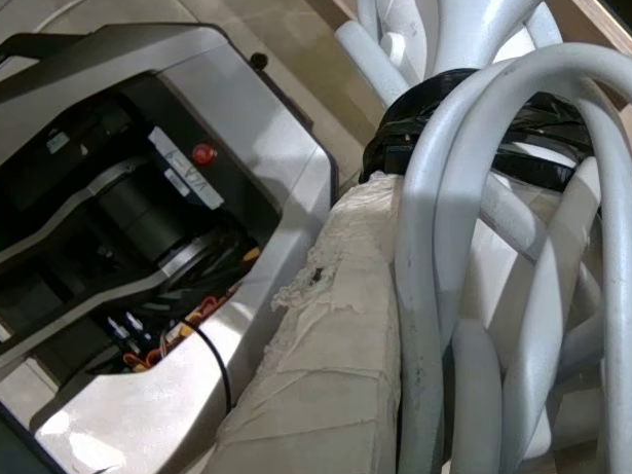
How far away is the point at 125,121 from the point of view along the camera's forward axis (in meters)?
0.863

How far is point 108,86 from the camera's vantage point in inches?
32.85

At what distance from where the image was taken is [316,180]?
837 millimetres

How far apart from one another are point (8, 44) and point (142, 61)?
0.154 m

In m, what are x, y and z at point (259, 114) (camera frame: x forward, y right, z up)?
(0.841, -0.065, 0.149)

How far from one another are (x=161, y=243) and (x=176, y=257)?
29 millimetres

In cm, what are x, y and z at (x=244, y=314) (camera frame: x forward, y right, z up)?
(84.4, -8.3, -9.4)

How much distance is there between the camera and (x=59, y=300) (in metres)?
0.879

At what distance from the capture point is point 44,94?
0.834m

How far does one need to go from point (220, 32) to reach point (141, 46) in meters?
0.091

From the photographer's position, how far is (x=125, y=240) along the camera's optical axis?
898 millimetres

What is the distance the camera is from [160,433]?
0.820m

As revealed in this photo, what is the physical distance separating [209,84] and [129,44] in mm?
95

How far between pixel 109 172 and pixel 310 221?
10.04 inches

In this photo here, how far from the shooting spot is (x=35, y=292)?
2.868 feet

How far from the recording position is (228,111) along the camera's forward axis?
847 millimetres

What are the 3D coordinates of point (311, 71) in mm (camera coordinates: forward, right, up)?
(933, -3, 228)
